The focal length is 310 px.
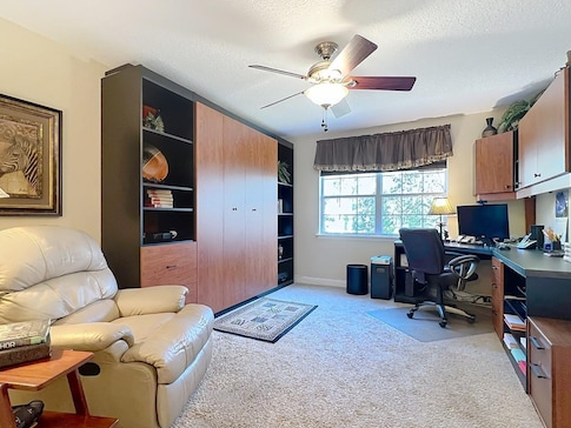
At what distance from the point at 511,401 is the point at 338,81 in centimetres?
236

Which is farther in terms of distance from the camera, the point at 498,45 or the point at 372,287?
the point at 372,287

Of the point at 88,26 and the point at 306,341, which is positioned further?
the point at 306,341

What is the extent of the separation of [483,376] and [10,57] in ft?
12.9

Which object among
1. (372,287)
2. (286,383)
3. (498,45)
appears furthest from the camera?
(372,287)

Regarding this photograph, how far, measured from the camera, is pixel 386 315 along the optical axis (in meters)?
3.49

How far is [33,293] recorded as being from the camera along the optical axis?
1.63 m

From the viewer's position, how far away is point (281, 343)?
2.69 m

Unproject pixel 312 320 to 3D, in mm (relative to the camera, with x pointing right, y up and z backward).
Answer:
(277, -1141, -3307)

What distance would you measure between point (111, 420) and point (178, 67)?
2587 millimetres

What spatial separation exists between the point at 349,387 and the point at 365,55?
2.13m

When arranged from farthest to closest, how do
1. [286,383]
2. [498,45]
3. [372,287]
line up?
[372,287] > [498,45] > [286,383]

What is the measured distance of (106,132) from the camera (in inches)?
105

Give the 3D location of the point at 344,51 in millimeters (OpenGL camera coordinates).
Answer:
(362, 1020, -1989)

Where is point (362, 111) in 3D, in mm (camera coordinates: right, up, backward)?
(931, 1267, -3914)

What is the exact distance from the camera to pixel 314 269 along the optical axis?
511cm

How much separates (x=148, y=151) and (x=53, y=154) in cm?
71

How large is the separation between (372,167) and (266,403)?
3.59 meters

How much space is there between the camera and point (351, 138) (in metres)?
4.77

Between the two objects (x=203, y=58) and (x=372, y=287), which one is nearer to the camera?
(x=203, y=58)

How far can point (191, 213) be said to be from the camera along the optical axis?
3153mm

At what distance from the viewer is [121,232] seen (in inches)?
101

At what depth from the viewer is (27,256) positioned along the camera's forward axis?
1.67 metres
